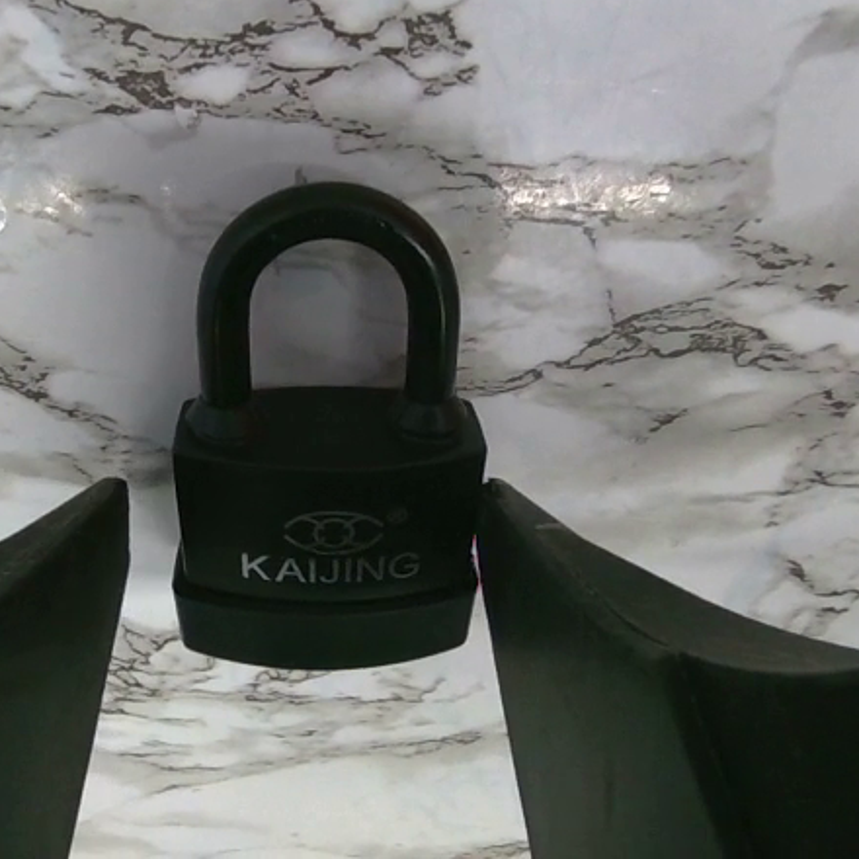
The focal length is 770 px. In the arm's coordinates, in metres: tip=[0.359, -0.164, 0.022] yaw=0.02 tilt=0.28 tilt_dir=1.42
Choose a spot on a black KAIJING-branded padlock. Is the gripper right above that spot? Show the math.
Black KAIJING-branded padlock: pixel (328, 510)
Going straight down, the gripper lands at: (304, 496)
Offset right in the image ≈ 0.004 m
Offset up in the image ≈ 0.015 m
Image right, in the arm's axes = (cos(yaw), sin(yaw)) = (cos(0.02), sin(0.02)) = (1.000, 0.020)
Image up, in the arm's axes = (-sin(yaw), cos(yaw)) = (-0.020, 1.000)
Move = offset right × image right + offset up × image up = 0.004 × (1.000, 0.020) + 0.015 × (-0.020, 1.000) = (0.004, 0.015) m
New position = tip + move = (0.359, -0.164) + (0.004, 0.015) = (0.363, -0.149) m
Length of the move = √(0.004² + 0.015²) = 0.016 m
Lined up (within 0.02 m)? 0.016 < 0.02, so yes
